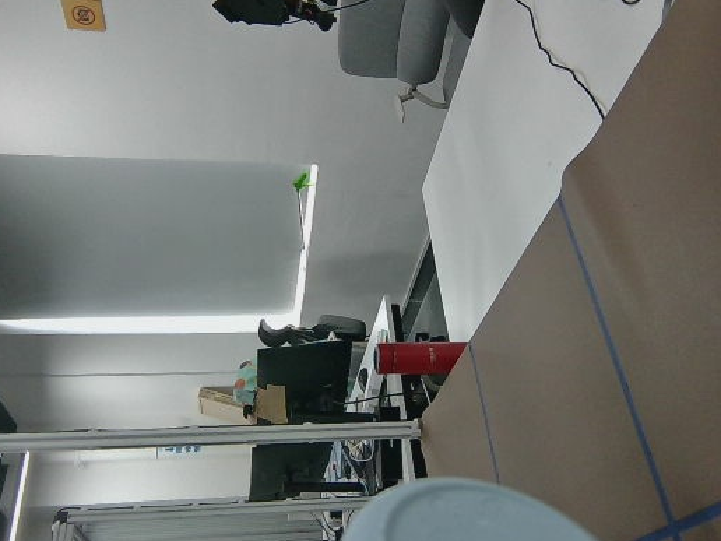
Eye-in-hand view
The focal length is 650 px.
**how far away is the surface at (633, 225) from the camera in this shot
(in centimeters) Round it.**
65 cm

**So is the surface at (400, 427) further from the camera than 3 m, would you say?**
No

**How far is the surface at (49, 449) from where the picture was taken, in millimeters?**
1331 mm

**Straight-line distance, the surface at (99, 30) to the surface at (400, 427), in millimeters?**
2153 mm

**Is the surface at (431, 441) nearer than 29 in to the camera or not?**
No

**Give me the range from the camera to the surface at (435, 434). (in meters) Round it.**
1.35 m

